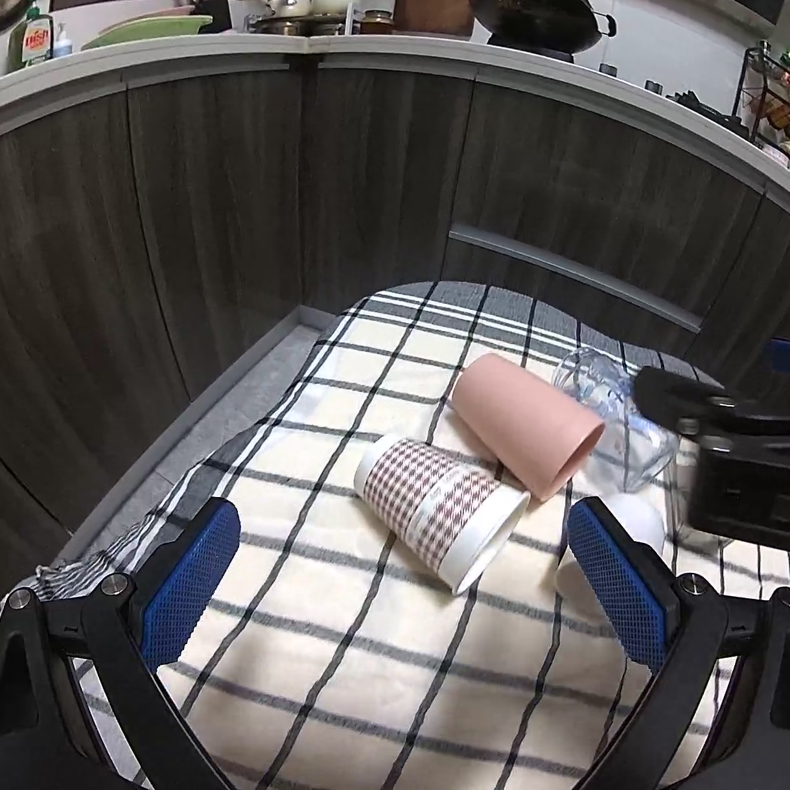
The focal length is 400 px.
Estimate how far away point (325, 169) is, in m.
0.787
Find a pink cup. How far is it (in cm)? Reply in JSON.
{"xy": [536, 428], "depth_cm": 25.2}
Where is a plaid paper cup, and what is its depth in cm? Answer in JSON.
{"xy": [449, 510], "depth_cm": 20.0}
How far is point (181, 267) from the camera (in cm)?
61.4
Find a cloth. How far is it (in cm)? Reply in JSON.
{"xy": [334, 665], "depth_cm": 18.1}
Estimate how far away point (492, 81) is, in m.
0.542
